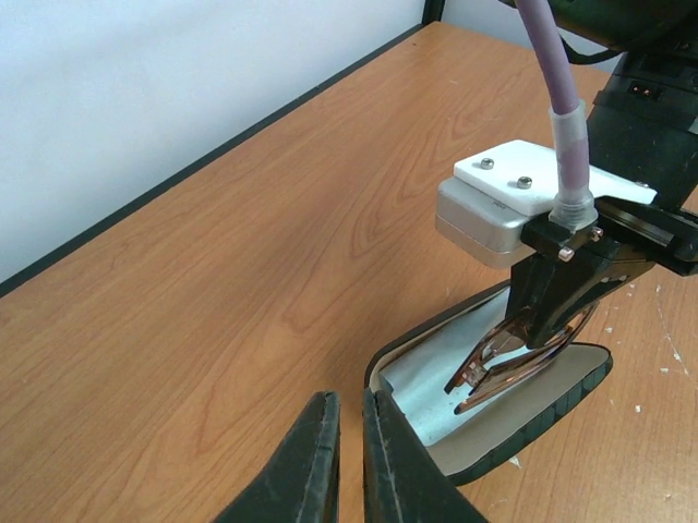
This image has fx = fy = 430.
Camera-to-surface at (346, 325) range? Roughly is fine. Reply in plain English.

From the lens, the surface at (346, 325) is about 13 in away.

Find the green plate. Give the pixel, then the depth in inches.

I can't tell, because I don't see any green plate.

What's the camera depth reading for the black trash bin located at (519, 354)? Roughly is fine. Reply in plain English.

I don't see the black trash bin anywhere in the frame.

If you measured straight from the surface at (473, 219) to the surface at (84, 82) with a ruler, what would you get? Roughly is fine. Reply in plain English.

The straight-line distance between the surface at (473, 219) and the surface at (84, 82) is 14 in.

